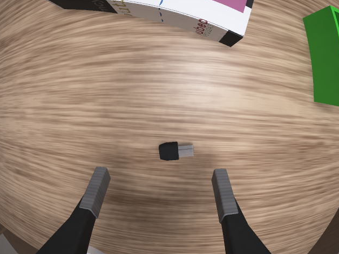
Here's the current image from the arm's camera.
**Question:** Can you tell how far the plug at column 175, row 150 is from the camera, in mm?
**Answer:** 153

**Question:** Tell me the distance from the viewpoint to the surface at column 101, row 18. (in mm)
**Answer:** 137

**Question:** Depth to the surface at column 298, row 207, please. (in mm)
**Answer:** 178

**Question:** Work out how far the surface at column 115, row 212 is from the camera's viewpoint. (in mm)
**Answer:** 193

**Question:** Please tell me the depth of the surface at column 80, row 69 as seen from the camera. (in mm)
**Answer:** 151

**Question:** State how much farther from the camera the surface at column 198, row 217 is than the surface at column 228, row 128. (in mm)
**Answer:** 29

**Question:** camera to the surface at column 241, row 189 distance pls
(in mm)
**Answer:** 173

